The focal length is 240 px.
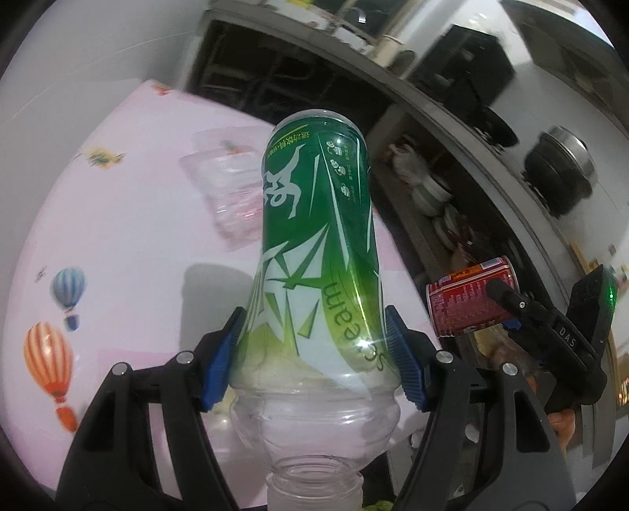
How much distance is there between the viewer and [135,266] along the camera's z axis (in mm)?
182

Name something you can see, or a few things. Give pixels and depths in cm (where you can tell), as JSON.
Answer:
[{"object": "clear plastic container", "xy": [228, 188]}, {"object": "pink table", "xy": [130, 251], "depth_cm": 18.6}]

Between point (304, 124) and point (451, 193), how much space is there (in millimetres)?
984

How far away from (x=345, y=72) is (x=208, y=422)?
146.4cm

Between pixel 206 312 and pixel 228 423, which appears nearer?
pixel 228 423

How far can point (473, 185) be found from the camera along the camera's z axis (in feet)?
3.485

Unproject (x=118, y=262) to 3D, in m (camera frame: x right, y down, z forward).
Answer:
(-0.189, 0.011, 0.173)

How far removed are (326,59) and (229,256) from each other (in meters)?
1.203

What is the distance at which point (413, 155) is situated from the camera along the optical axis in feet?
3.241

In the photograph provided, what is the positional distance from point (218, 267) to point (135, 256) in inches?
3.56

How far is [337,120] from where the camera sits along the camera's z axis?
0.408ft

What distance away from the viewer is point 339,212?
0.099 meters

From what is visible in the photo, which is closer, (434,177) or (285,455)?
(285,455)

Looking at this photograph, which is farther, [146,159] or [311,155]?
[146,159]

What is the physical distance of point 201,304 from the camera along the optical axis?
0.664ft

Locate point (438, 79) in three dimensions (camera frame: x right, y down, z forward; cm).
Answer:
(73.1, -102.5, 104.0)

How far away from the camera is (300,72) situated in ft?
3.657

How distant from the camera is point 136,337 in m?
0.150
